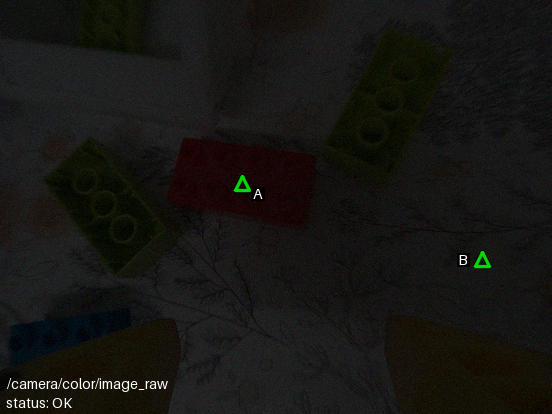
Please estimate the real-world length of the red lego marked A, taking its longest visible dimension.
approx. 6.3 centimeters
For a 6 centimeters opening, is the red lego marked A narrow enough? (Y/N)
Y
